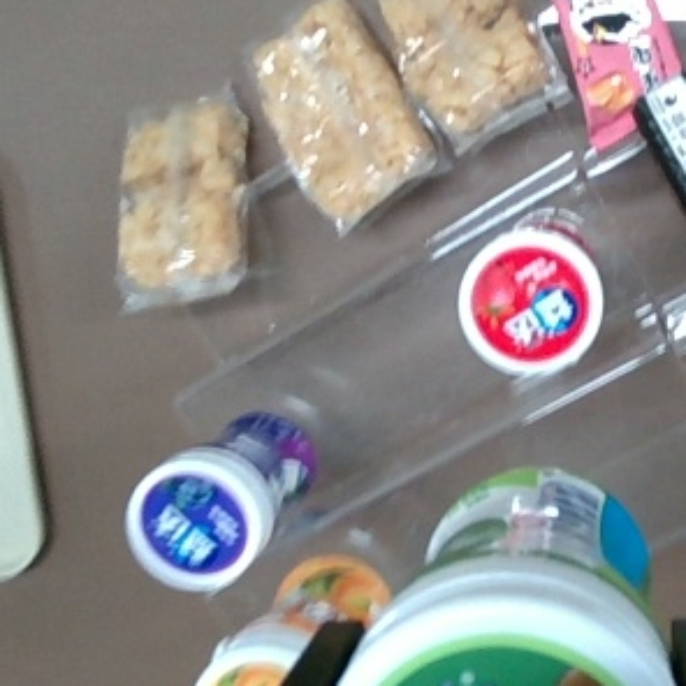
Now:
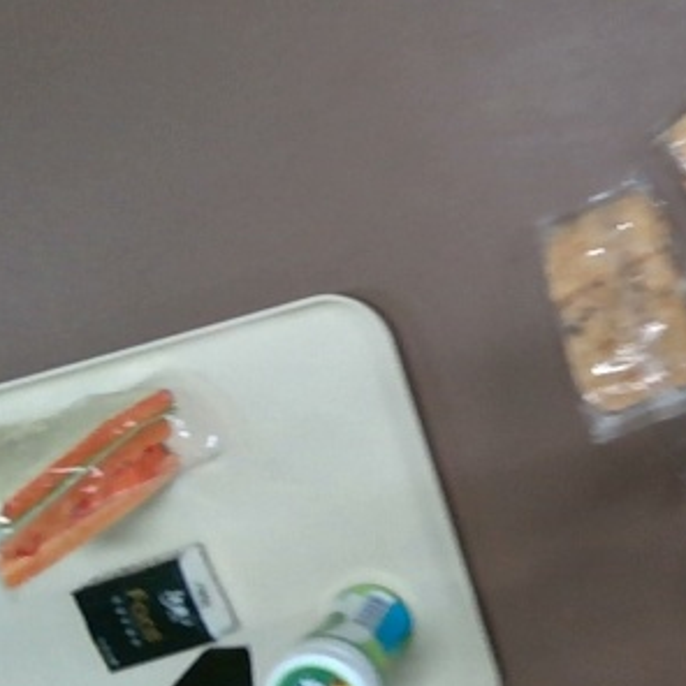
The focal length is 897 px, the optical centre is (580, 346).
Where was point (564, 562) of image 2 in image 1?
[119, 430]
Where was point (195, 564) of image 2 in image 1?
out of view
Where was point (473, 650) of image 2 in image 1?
[23, 497]
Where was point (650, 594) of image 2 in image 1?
hidden
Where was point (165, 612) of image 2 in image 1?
out of view
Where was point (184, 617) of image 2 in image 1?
out of view
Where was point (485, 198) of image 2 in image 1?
[95, 79]
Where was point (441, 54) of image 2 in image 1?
out of view
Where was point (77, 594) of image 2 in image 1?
out of view
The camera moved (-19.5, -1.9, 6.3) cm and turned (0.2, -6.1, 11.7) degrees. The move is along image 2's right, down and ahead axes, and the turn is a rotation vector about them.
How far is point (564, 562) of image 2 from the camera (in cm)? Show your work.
Same point in image 1: (119, 430)
Lens distortion: small
Without the rotation = (119, 430) rotated by (-0.2, 6.1, -11.7) degrees = (258, 507)
Shift in x = 258 − 564 = -306 px
Pixels from centre = 258 − 580 = -322 px
Depth = (focal length × move right − pixels from centre × move ahead) ÷ shift = (897 × (-19.5) − (-322) × 6.3) ÷ (-306) = (-17491.5 − (-2028.6)) ÷ (-306) = -15462.9 ÷ (-306) = 50.5 cm
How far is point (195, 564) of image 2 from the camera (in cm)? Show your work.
Same point in image 1: out of view, so can't triangulate
Depth ≈ 50.9 cm
